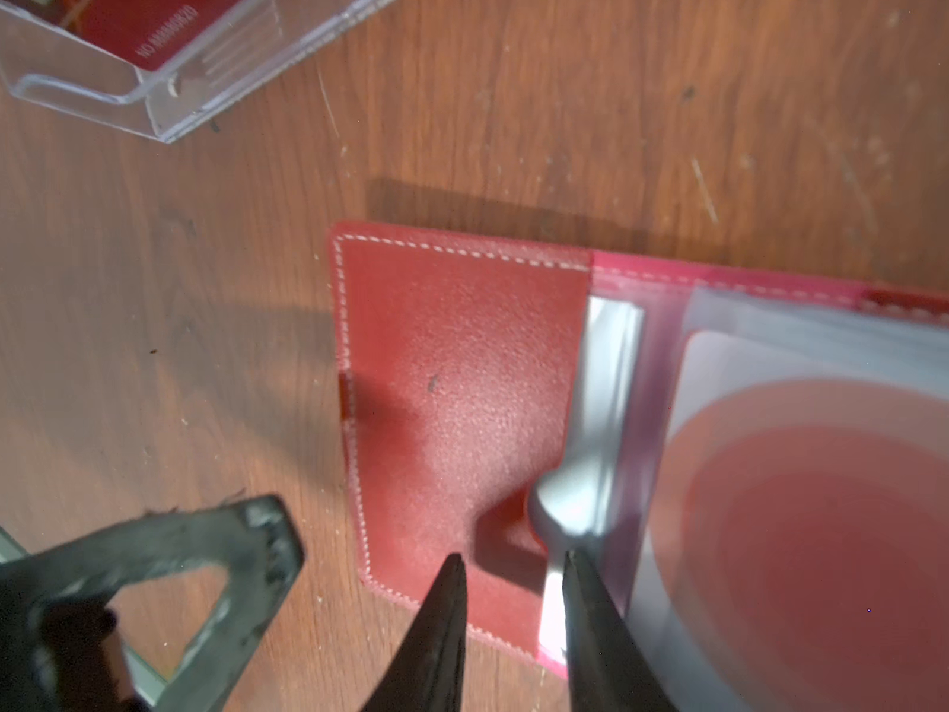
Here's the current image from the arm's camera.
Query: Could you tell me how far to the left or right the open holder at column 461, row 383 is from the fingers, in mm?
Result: 11 millimetres to the left
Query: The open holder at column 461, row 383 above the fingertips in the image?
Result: yes
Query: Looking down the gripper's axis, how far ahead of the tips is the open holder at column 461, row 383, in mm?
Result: 15 millimetres
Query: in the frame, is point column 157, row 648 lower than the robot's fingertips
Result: yes
